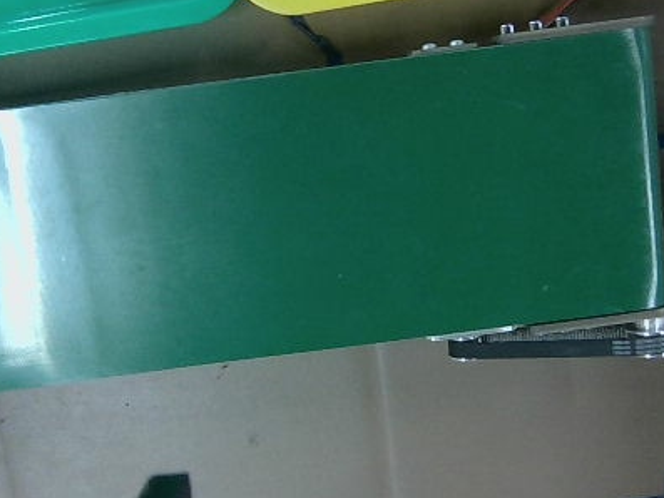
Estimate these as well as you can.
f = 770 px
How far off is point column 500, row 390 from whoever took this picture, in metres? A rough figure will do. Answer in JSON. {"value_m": 0.50}
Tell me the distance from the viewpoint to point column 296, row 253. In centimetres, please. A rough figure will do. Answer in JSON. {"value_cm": 41}
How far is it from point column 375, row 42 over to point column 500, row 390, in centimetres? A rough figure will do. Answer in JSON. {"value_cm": 23}
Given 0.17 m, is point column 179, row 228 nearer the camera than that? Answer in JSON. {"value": false}
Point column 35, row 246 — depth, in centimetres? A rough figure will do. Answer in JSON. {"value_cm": 41}
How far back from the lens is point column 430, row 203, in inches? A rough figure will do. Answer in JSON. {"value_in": 16}
